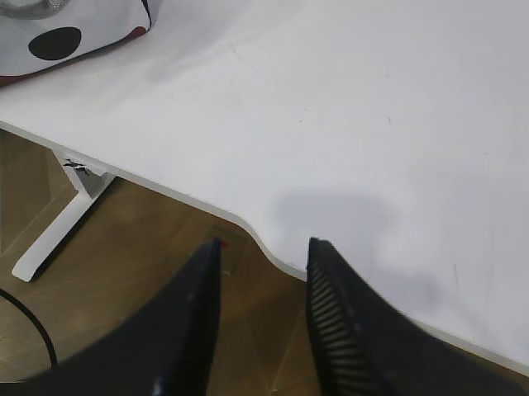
What is the fingertip distance to the bag seen at (45, 33)? Say it as you would aloud.
forty-one centimetres
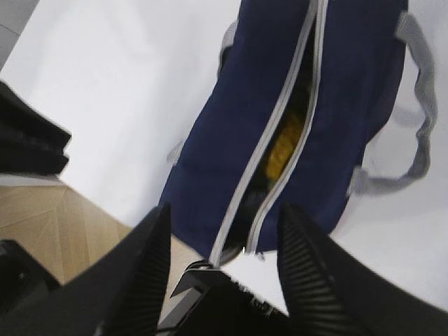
What is the fingertip distance to the bag seen at (292, 71)? Say it as you would aloud.
sixteen centimetres
